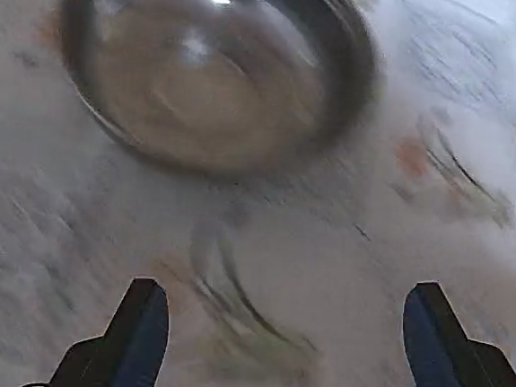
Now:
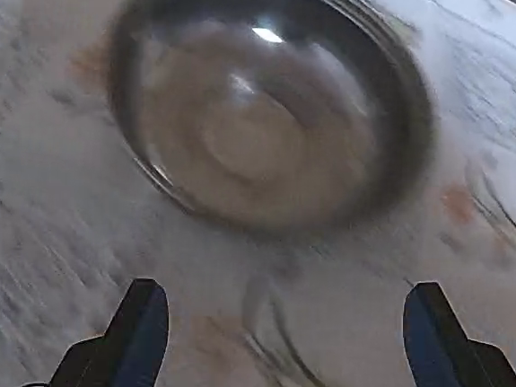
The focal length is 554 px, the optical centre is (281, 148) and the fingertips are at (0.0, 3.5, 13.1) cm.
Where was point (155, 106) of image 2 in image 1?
[110, 63]
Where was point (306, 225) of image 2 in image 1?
[253, 170]
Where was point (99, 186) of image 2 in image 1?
[57, 139]
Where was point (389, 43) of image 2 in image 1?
[339, 4]
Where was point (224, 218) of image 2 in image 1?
[174, 163]
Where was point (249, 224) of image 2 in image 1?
[198, 168]
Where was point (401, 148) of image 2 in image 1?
[347, 98]
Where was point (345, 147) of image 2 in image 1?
[292, 98]
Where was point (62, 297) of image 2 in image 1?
[19, 242]
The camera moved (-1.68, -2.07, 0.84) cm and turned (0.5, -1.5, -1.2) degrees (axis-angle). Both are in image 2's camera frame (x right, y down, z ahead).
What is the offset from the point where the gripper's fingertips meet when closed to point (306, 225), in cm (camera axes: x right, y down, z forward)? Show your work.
Same point in image 1: (253, 170)
Lens distortion: small
Without the rotation = (253, 170) rotated by (-0.5, 1.5, 1.2) degrees = (267, 174)
Shift in y = 174 - 225 = -51 px
Pixels from centre = 174 - 148 = 26 px
Depth = (focal length * move down - pixels from centre * move ahead) / shift = (554 * (-2.07) - 26 * 0.84) / (-51) = (-1146.78 - 21.84) / (-51) = -1168.62 / (-51) = 22.9 cm
Right of the camera = (x - centre x) * depth / focal length = (306 - 281) * 22.9 / 554 = 1.0 cm
Down from the camera = (y - centre y) * depth / focal length = (225 - 148) * 22.9 / 554 = 3.2 cm
Offset = (right, down, depth) - fingertips = (1.0, 3.2, 22.9) - (0.0, 3.5, 13.1) = (1.0, -0.3, 9.8) cm
Is that point where the fingertips would close? no
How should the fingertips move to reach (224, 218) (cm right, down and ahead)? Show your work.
Same point in image 1: (174, 163)
Lens distortion: small
Without the rotation = (174, 163) rotated by (-0.5, 1.5, 1.2) degrees = (189, 166)
Shift in y = 166 - 218 = -52 px
Pixels from centre = 166 - 148 = 18 px
Depth = (focal length * move down - pixels from centre * move ahead) / shift = (554 * (-2.07) - 18 * 0.84) / (-52) = (-1146.78 - 15.12) / (-52) = -1161.9 / (-52) = 22.3 cm
Right of the camera = (x - centre x) * depth / focal length = (224 - 281) * 22.3 / 554 = -2.3 cm
Down from the camera = (y - centre y) * depth / focal length = (218 - 148) * 22.3 / 554 = 2.8 cm
Offset = (right, down, depth) - fingertips = (-2.3, 2.8, 22.3) - (0.0, 3.5, 13.1) = (-2.3, -0.7, 9.2) cm
Is that point where the fingertips would close? no
